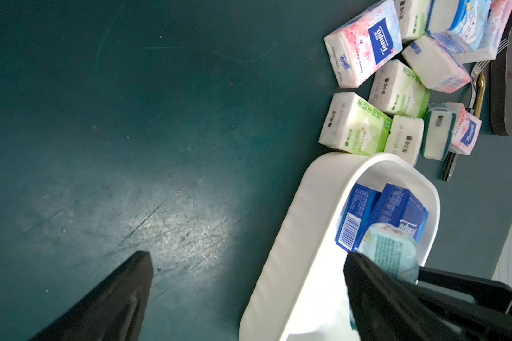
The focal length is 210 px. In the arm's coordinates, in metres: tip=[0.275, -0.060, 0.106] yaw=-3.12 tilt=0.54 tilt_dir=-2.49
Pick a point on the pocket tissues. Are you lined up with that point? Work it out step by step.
Pocket tissues: at (398, 93)
Where the gripper would land: (201, 193)
Gap right in the image ≈ 0.208 m
Gap up in the image ≈ 0.080 m
Image right, in the arm's axes = (cos(yaw), sin(yaw)) = (cos(-3.12), sin(-3.12)) = (-1.000, -0.022)
Image up, in the arm's axes = (-sin(yaw), cos(yaw)) = (0.022, -1.000)
Move = gap right * image right + gap up * image up = 0.208 * (-1.000, -0.022) + 0.080 * (0.022, -1.000) = (-0.206, -0.085) m
New position = tip + move = (0.275, -0.060) + (-0.206, -0.085) = (0.069, -0.145) m
Length of the move = sqrt((-0.206)^2 + (-0.085)^2) = 0.223 m
Lined up (within 0.02 m)? 0.223 >= 0.02, so no
